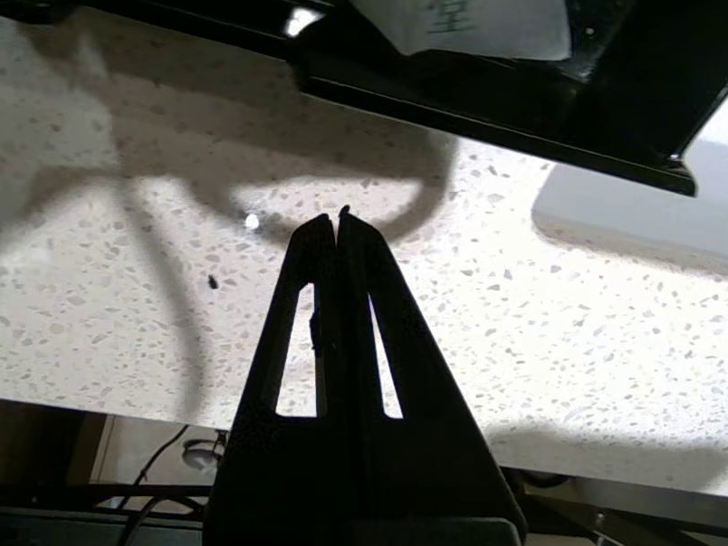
| distance camera to the spot at pixel (508, 320) | 23.6 centimetres |
| lens-to-spot at pixel (467, 274) distance | 22.1 centimetres |
| the spot at pixel (90, 45) camera distance | 15.0 centimetres |
| straight-line distance the spot at pixel (508, 320) to the spot at pixel (90, 45) | 17.4 centimetres |
| lens-to-spot at pixel (642, 248) distance | 22.7 centimetres |
| the spot at pixel (84, 225) depth value | 18.5 centimetres |
